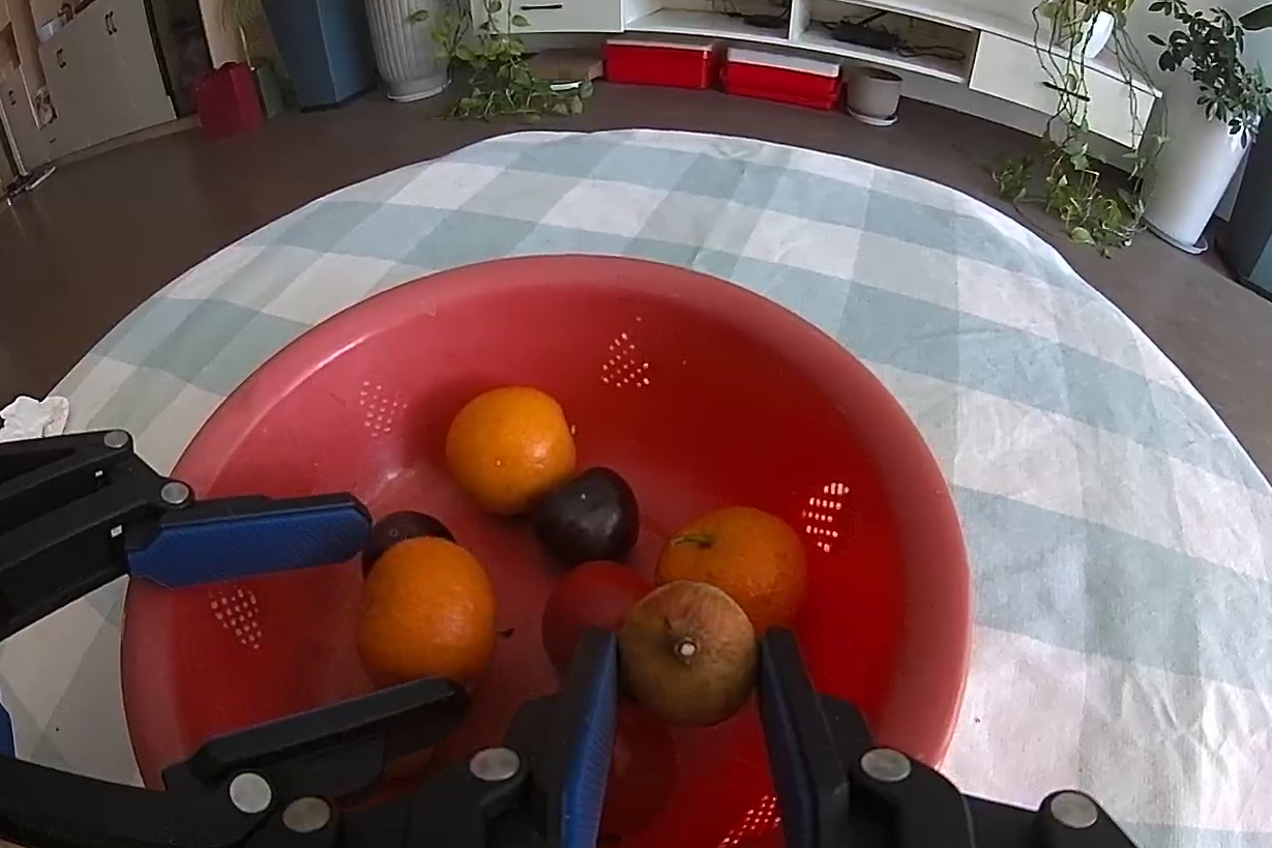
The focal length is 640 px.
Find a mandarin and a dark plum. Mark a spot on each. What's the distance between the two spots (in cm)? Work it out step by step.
Mandarin: at (732, 565), depth ≈ 14.9 cm
Dark plum: at (586, 512), depth ≈ 16.9 cm
Gap in the image plane ≈ 3.9 cm
Depth gap = 16.9 - 14.9 = 2.0 cm
Distance = √(gap in the image plane² + depth gap²) = √(3.9² + 2.0²) = 4.4 cm
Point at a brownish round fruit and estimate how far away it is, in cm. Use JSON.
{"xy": [687, 637], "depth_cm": 11.1}
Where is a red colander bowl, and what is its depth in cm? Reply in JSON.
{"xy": [899, 512], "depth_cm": 13.6}
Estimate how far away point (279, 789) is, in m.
0.08
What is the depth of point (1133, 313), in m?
1.13
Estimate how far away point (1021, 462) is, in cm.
21.4
